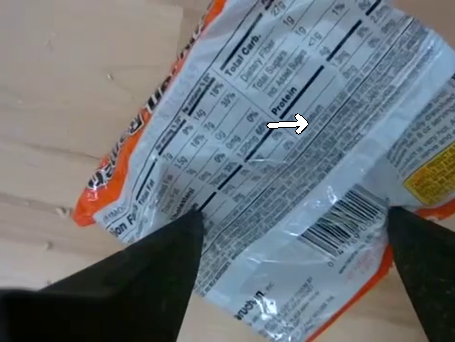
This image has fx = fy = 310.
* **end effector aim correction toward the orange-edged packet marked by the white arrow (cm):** 0 to the right, 4 up
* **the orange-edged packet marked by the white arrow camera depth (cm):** 9
